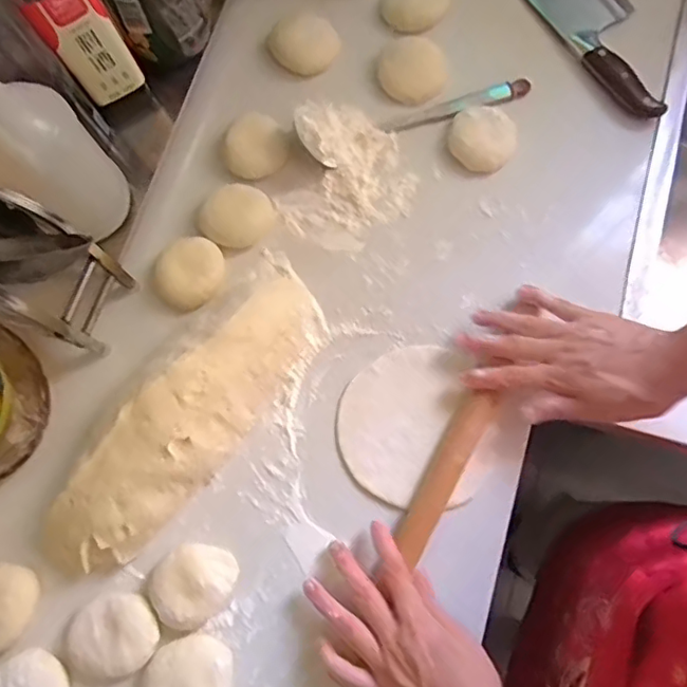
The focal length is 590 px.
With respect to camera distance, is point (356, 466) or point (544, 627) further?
point (544, 627)

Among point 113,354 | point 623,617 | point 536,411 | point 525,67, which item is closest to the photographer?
point 623,617

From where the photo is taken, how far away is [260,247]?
1.938ft

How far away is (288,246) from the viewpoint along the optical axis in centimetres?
59.0

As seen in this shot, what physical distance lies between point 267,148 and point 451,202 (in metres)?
0.194

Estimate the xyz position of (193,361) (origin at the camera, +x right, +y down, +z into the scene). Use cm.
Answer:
(-12.8, 1.6, 50.4)

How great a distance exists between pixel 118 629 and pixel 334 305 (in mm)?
342

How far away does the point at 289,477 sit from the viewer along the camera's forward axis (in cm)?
54.1

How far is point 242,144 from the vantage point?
23.21 inches

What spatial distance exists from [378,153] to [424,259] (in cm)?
12.2

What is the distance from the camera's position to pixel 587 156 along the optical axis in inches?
23.53

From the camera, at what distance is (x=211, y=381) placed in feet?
1.654

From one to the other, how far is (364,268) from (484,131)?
0.612ft

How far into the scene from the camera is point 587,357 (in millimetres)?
479

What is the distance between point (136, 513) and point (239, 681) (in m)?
0.168

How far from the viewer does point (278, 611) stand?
514mm

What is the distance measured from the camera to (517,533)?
3.985ft

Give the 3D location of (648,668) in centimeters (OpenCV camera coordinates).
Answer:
(20.4, 21.7, 39.4)

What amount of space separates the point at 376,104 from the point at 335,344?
0.866 feet

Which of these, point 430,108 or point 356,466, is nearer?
point 356,466

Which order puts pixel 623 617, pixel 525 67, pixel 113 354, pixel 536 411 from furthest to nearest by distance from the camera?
pixel 525 67 → pixel 113 354 → pixel 536 411 → pixel 623 617

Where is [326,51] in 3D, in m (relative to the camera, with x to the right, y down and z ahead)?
(-0.019, -0.312, 0.629)
